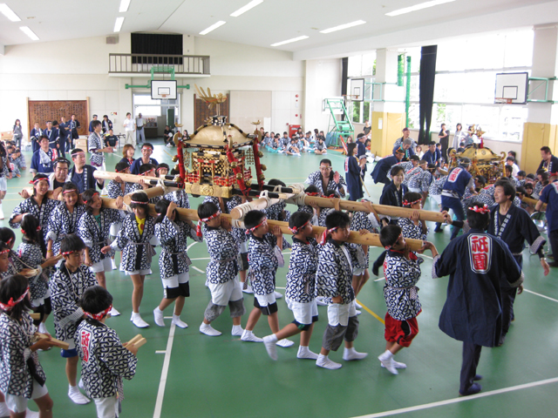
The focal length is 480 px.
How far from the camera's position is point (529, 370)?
5.02 metres

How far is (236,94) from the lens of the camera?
2859cm

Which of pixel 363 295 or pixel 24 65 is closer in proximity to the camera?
pixel 363 295

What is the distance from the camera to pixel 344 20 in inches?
713

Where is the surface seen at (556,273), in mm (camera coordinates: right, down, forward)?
(4587, 1058, 7918)

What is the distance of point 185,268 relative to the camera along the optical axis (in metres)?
5.63

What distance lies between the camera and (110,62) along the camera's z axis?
85.1 feet

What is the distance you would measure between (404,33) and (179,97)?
13.8 meters

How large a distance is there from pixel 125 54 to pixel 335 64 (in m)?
12.3

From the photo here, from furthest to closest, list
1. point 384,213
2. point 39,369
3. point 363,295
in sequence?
point 363,295, point 384,213, point 39,369

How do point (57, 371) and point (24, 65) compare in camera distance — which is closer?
point (57, 371)

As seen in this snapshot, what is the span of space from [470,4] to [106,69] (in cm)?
1937

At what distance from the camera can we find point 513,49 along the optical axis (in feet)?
58.9

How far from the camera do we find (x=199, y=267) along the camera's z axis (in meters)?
8.01

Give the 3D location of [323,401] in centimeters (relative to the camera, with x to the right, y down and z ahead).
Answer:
(41, 178, 443)

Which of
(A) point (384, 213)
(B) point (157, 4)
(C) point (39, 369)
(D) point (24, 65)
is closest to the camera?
(C) point (39, 369)

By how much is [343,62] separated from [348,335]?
2626 centimetres

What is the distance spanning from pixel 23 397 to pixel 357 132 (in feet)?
84.4

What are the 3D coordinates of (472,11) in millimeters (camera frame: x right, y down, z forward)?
(6169, -6308, 15312)

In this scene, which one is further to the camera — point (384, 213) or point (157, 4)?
point (157, 4)

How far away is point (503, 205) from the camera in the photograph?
5.75 meters

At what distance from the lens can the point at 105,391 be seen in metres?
3.44

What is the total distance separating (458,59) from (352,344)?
1844 cm
